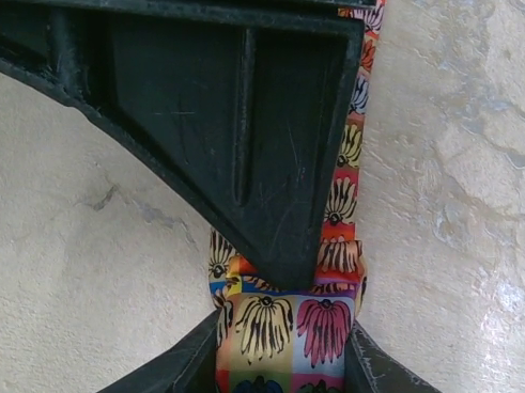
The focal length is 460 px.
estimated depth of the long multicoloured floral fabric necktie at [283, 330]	12.5 centimeters
